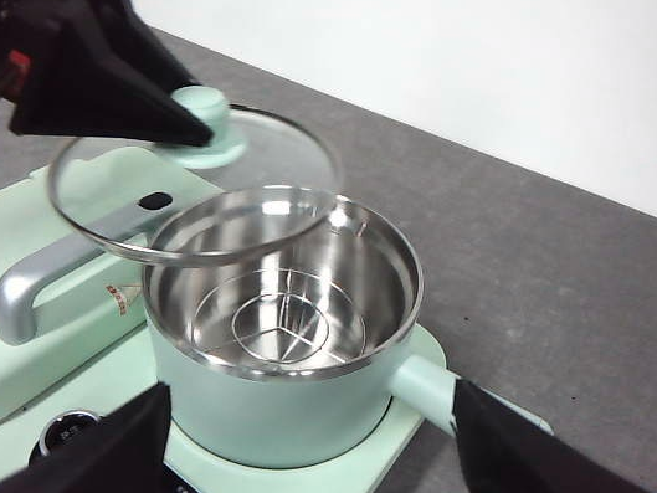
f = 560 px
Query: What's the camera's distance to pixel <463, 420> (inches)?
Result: Around 4.4 inches.
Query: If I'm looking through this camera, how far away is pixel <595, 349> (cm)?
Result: Roughly 47.8 centimetres.
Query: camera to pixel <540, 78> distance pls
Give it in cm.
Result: Around 65.3 centimetres.
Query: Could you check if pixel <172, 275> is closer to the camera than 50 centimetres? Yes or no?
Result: yes
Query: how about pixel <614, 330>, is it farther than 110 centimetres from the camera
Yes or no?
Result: no
